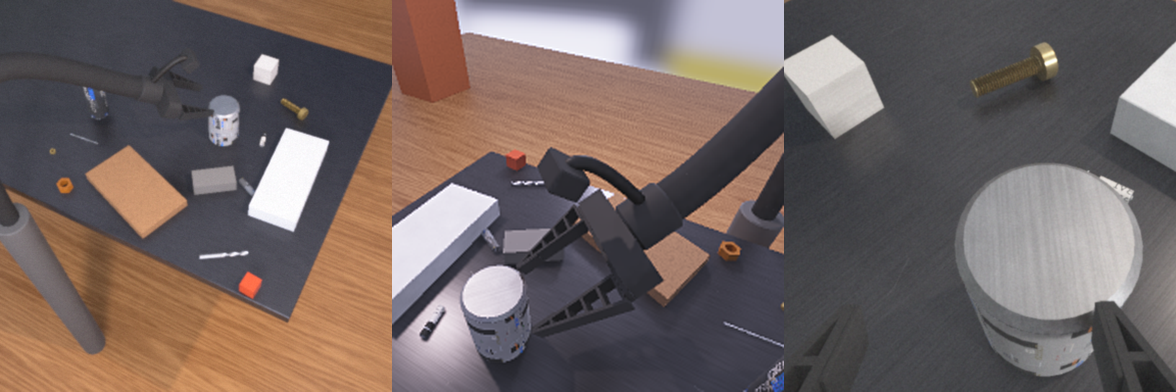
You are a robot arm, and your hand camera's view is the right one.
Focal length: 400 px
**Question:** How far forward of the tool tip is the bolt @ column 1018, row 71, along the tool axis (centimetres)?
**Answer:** 24.5

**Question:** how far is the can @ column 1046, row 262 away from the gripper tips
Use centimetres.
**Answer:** 3.3

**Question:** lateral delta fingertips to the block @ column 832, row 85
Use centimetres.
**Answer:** 12.2 to the left

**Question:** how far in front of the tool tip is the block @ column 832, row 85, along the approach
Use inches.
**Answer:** 8.1

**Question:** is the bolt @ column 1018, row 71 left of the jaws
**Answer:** No.

